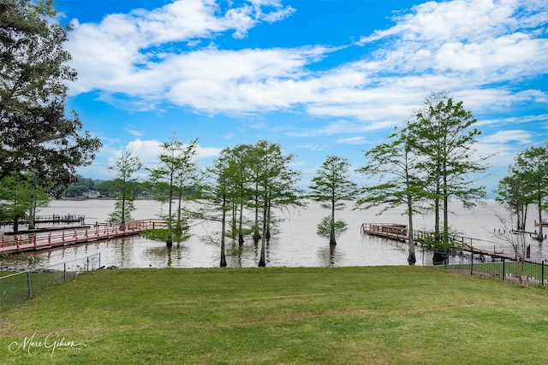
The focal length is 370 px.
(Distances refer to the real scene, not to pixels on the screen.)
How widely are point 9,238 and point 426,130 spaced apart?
132 feet

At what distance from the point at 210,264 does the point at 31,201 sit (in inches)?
1286

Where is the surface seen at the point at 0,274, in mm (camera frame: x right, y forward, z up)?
(-13029, 17438, -4404)

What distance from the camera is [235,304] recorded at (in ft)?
39.9

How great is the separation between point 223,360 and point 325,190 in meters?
35.8

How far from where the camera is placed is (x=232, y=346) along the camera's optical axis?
328 inches

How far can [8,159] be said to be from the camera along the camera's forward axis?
14656mm

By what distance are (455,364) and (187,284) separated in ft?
36.5

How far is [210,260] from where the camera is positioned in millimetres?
29578

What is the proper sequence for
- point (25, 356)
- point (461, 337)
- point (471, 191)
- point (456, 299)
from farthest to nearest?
point (471, 191)
point (456, 299)
point (461, 337)
point (25, 356)

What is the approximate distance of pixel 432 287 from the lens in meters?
15.6

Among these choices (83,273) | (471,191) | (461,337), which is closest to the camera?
(461,337)

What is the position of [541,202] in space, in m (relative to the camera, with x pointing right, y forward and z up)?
(34.35, 47.00, -2.53)

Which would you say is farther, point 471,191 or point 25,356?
point 471,191

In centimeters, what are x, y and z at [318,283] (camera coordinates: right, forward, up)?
(200, 1625, -448)

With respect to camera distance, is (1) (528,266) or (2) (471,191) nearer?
(1) (528,266)

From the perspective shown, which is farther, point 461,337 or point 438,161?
point 438,161

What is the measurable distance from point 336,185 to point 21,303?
33.8 m

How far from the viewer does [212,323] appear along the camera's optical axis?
396 inches

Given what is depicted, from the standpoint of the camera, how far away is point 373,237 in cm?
5125

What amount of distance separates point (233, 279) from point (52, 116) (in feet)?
34.5

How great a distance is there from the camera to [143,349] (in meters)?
8.06

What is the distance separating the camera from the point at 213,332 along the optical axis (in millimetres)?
9234
